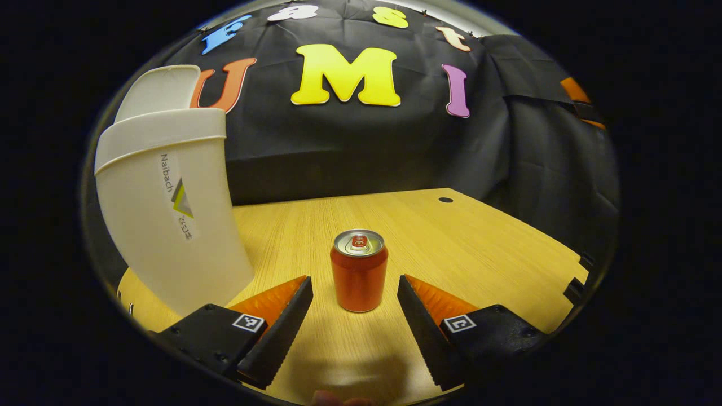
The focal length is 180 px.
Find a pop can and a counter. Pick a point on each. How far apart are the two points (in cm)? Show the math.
Pop can: pixel (359, 270), depth: about 16.0 cm
Counter: pixel (468, 236), depth: about 35.1 cm
Difference in the image plane: about 24.3 cm
Depth difference = 35.1 - 16.0 = 19.1 cm
Straight-line distance = sqrt(difference in the image plane^2 + depth difference^2) = sqrt(24.3^2 + 19.1^2) = 30.9 cm
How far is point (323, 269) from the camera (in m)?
0.276
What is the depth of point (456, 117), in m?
0.545
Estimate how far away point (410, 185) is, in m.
0.634
